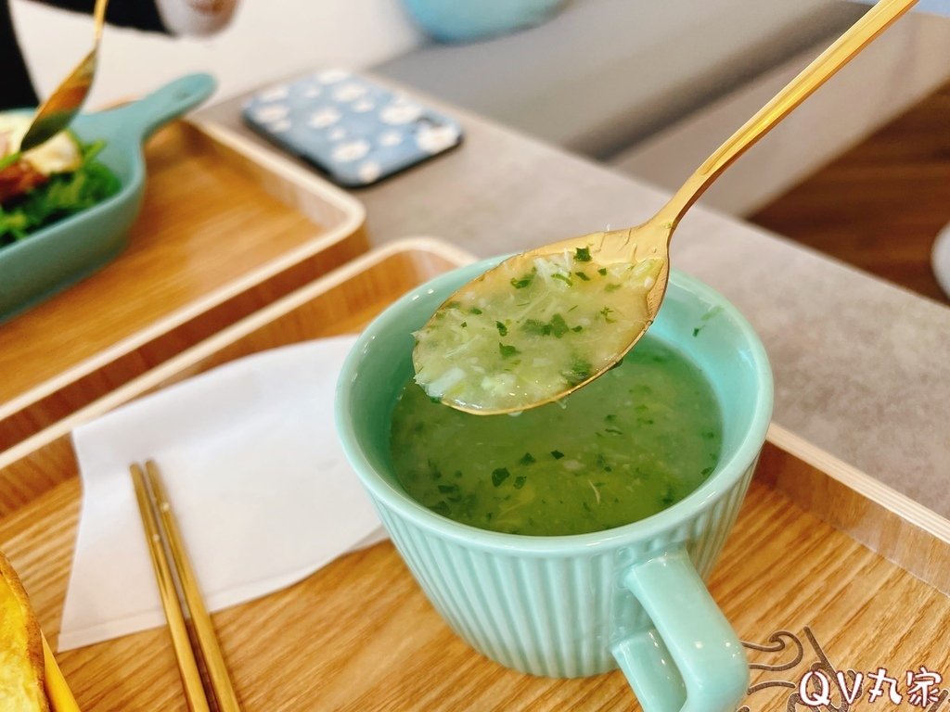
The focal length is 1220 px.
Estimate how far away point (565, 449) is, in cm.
31.9
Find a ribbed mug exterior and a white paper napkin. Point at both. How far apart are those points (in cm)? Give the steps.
Ribbed mug exterior: at (564, 572), depth ≈ 27.8 cm
White paper napkin: at (219, 489), depth ≈ 38.0 cm
Gap across the image ≈ 10.0 cm
Depth gap = 38.0 - 27.8 = 10.2 cm
Total distance = √(gap across the image² + depth gap²) = √(10.0² + 10.2²) = 14.3 cm
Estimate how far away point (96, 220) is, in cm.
46.9
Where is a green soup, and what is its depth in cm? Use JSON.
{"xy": [564, 450], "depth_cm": 31.9}
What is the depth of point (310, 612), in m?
0.346
